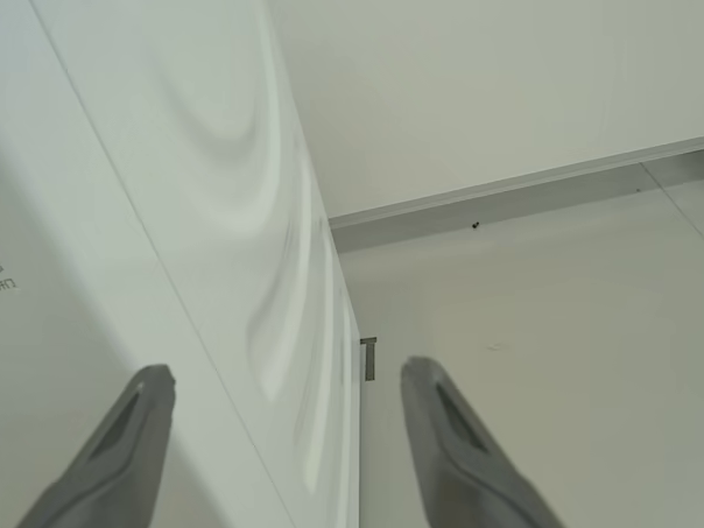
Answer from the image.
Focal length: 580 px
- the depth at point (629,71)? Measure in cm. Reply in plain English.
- From the lens, point (629,71) is about 72.1 cm away.
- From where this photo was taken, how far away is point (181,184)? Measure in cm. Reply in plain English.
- Seen from the camera, point (181,184) lies at a depth of 25.9 cm.
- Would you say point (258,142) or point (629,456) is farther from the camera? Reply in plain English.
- As for point (258,142) and point (629,456), the farther away is point (629,456).
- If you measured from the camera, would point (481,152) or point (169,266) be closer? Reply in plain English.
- Comparing point (481,152) with point (169,266), the nearer to the camera is point (169,266).
